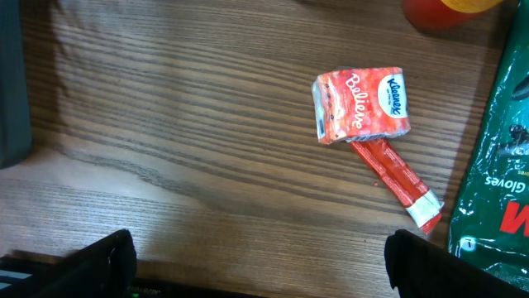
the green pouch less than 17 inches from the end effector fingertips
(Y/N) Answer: Y.
